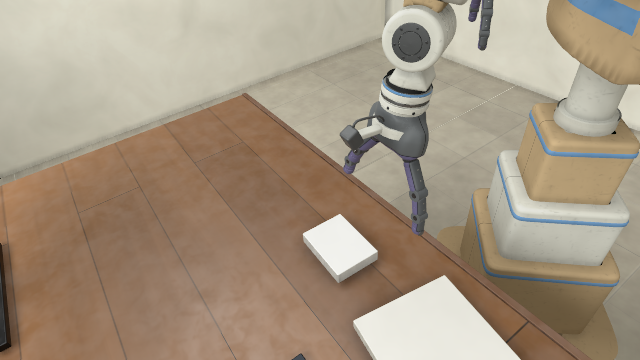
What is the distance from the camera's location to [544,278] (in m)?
1.036

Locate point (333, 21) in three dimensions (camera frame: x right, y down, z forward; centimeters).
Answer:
(10.9, -128.1, 316.9)

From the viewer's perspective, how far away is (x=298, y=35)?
3044 millimetres

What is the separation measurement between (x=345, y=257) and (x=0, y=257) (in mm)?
692

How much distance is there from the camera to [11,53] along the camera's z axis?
2074 mm

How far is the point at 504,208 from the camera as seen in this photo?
1051 mm

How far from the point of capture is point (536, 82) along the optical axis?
2.606 m

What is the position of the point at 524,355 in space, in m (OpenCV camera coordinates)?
(0.302, 0.259, 0.578)

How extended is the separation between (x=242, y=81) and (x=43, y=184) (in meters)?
2.122

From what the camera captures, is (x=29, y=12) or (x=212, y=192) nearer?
(x=212, y=192)

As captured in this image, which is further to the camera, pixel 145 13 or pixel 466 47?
pixel 466 47

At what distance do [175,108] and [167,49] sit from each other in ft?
1.347

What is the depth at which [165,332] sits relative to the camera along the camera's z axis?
649 millimetres

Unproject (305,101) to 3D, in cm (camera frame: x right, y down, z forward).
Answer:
(-10.3, -55.5, 277.4)

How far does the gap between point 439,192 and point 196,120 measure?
1.286 metres

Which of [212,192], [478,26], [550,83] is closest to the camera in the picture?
[212,192]

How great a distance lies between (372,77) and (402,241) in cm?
240.6

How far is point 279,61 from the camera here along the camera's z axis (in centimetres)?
306.1

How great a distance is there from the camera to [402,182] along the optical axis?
2052 millimetres

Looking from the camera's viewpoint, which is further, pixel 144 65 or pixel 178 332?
pixel 144 65

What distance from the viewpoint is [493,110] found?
8.232 ft

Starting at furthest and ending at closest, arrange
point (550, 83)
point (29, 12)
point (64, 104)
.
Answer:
point (550, 83) → point (64, 104) → point (29, 12)

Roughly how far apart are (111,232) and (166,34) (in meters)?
2.010
